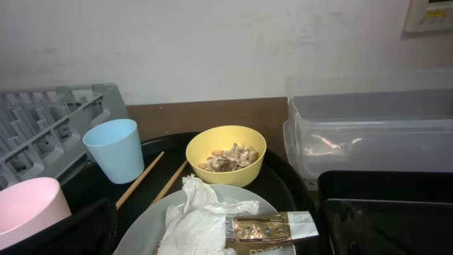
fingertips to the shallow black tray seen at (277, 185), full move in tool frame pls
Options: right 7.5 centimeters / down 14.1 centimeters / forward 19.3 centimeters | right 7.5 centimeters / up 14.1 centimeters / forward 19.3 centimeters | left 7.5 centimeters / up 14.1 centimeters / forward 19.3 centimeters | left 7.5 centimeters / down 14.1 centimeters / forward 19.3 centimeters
right 7.5 centimeters / down 14.1 centimeters / forward 19.3 centimeters

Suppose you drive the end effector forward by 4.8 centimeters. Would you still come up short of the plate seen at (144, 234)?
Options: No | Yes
Yes

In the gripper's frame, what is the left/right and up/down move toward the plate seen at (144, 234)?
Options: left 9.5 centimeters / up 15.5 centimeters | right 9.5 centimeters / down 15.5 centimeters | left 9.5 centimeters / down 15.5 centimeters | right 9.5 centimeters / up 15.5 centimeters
left 9.5 centimeters / down 15.5 centimeters

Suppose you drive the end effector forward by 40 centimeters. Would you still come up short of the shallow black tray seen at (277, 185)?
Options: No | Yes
No

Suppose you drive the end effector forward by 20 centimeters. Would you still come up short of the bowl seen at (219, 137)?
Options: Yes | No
Yes

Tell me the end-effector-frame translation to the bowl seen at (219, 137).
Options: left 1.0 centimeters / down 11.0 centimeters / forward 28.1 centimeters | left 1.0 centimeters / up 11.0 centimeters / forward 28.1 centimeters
left 1.0 centimeters / down 11.0 centimeters / forward 28.1 centimeters

